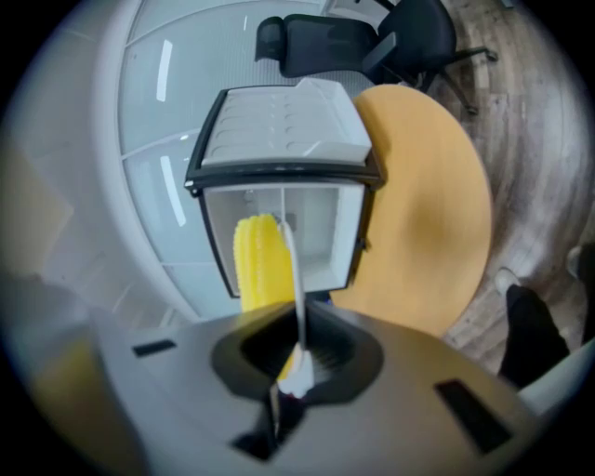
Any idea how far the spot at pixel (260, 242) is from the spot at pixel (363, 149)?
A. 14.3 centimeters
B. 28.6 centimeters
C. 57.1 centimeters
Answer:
B
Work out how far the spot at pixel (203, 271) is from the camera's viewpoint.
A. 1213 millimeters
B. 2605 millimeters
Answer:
A
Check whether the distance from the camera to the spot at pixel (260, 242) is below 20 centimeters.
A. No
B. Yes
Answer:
B
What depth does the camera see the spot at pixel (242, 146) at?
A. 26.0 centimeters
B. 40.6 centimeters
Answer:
A
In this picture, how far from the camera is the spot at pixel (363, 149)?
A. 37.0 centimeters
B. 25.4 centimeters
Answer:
B
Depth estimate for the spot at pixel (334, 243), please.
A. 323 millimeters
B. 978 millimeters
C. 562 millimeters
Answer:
C
